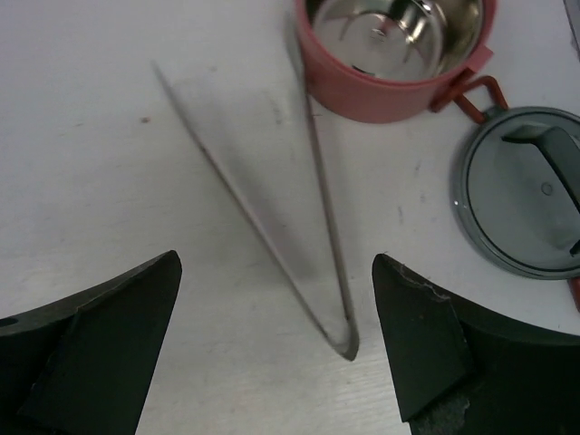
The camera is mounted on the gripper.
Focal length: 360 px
Question: In this picture, how far from the camera is the handle seen at <560, 156>?
Answer: Approx. 255 mm

Question: What depth does the camera see the spot at pixel <381, 375> at?
Answer: Approx. 277 mm

Question: Given the spot at pixel <296, 194> and the spot at pixel <113, 374>, return the one farther from the camera.
Answer: The spot at pixel <296, 194>

